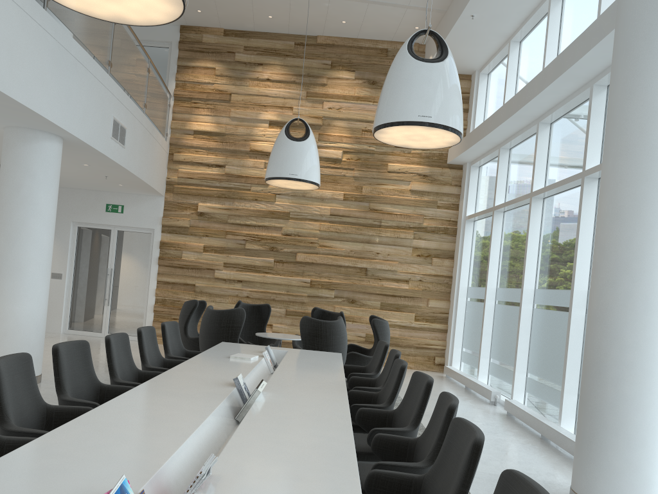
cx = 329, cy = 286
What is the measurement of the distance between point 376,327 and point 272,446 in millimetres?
5874

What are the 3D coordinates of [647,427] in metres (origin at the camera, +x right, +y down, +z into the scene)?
(2.39, 1.05, 4.27)

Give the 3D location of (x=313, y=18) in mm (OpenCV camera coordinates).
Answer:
(-307, -5210, 11108)

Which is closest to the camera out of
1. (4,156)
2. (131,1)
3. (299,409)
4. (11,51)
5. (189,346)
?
(131,1)

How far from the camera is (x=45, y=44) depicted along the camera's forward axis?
610 cm

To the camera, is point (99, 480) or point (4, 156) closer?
point (99, 480)

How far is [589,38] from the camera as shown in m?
6.04

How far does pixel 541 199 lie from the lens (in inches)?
326

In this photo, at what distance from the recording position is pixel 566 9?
8113 mm

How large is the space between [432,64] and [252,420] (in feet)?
12.0

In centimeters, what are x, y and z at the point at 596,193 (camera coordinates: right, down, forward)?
(315, -109, 671)

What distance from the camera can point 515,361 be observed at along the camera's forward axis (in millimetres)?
8342

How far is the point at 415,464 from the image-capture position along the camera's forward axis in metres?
3.18

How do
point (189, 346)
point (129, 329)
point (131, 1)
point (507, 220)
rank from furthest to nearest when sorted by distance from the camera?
1. point (129, 329)
2. point (507, 220)
3. point (189, 346)
4. point (131, 1)

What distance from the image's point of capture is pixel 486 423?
7294mm

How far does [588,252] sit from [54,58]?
646 cm

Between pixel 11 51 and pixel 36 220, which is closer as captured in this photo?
pixel 11 51

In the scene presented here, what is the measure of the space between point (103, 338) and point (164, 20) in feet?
31.8

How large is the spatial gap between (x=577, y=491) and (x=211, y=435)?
3068mm

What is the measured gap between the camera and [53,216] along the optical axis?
7135 millimetres

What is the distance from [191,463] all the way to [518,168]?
26.6ft

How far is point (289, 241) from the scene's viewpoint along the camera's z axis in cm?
1183

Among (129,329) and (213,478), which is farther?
(129,329)
